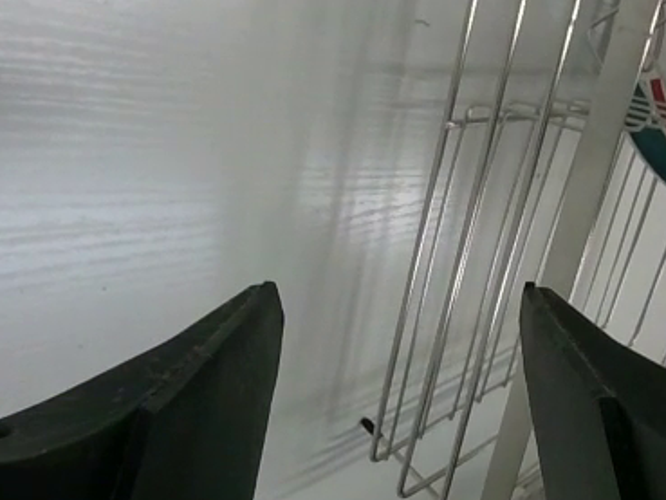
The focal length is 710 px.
What's the z-distance of pixel (327, 170) from the camera, in centimeters? Format: JSON
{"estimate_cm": 30.6}
How far from the camera would you say pixel (161, 432) is, in centimeters? Format: JSON
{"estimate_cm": 8.8}
Would you say pixel (520, 38) is behind pixel (76, 423), depth-wise, from the camera's view? Format: JSON
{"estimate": true}
